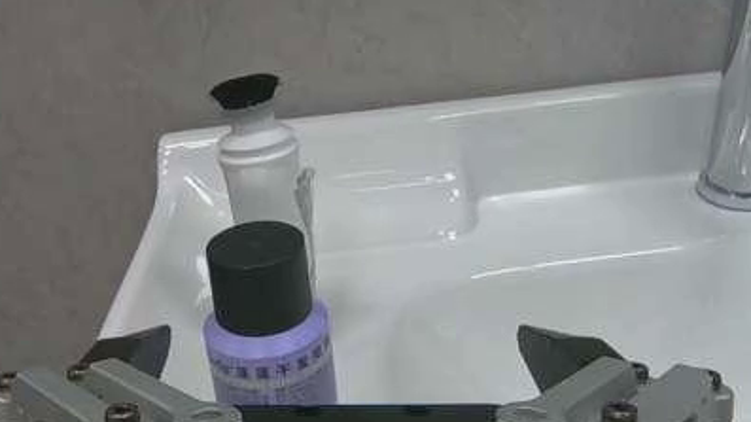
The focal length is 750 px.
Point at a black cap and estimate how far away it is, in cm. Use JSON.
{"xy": [256, 258], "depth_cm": 24.1}
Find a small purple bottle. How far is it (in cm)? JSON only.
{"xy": [263, 328], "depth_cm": 24.3}
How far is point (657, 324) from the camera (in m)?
0.464
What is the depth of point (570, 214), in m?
0.512
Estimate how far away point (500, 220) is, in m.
0.517
